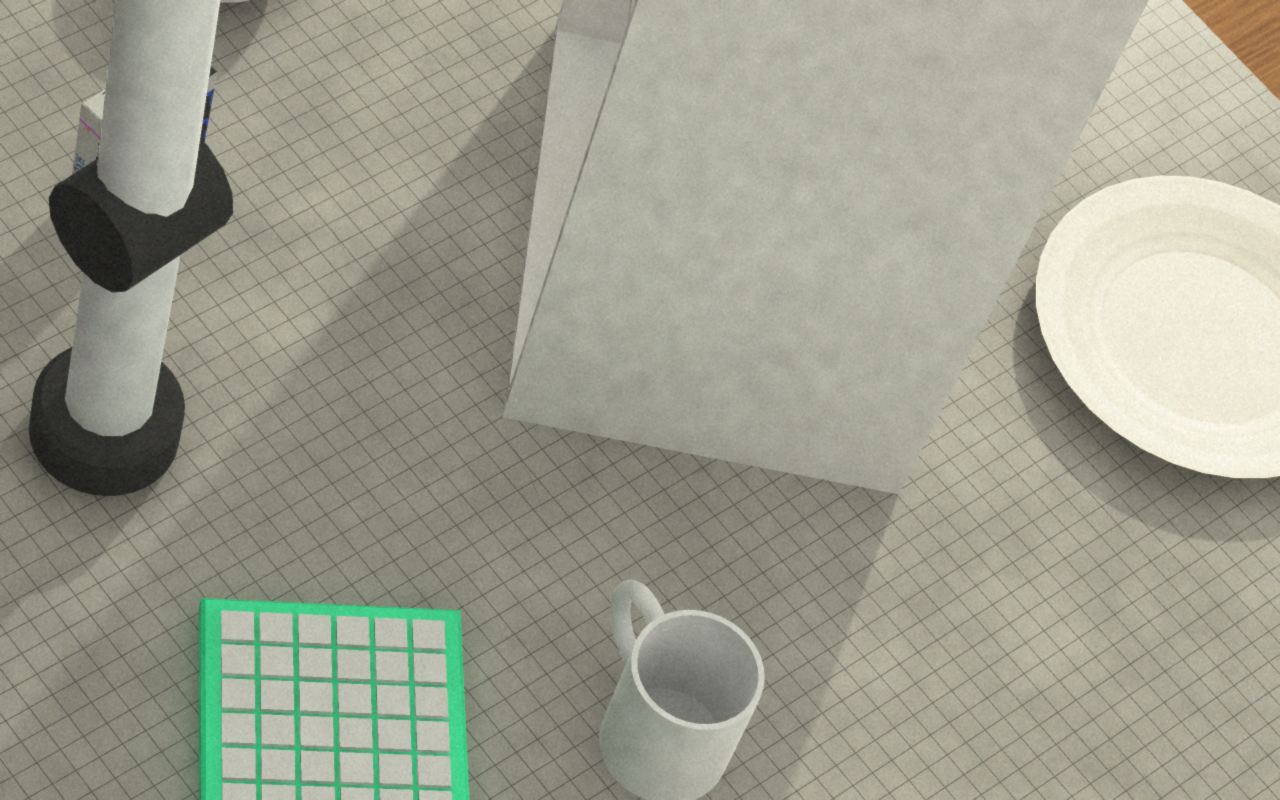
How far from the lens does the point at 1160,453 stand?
1.960m

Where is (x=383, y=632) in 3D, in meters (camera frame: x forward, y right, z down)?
(1.799, -0.127, 0.115)

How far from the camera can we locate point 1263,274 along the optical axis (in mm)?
2061

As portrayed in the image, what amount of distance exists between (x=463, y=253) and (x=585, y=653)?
0.820 ft

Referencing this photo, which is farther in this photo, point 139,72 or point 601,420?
point 601,420

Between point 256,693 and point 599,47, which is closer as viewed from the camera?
point 256,693

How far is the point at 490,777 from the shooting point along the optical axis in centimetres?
178.6

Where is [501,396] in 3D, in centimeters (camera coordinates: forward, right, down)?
(191.2, -7.3, -0.2)

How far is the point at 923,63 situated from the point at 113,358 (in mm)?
418

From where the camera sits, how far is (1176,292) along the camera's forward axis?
6.701 ft

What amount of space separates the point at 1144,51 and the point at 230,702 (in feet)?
2.363

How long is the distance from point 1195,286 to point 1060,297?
8.9 cm

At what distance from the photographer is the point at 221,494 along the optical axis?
1843mm

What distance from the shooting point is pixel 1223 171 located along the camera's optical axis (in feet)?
6.907

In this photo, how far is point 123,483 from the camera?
71.53 inches

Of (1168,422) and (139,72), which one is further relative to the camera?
(1168,422)

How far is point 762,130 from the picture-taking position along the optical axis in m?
1.693
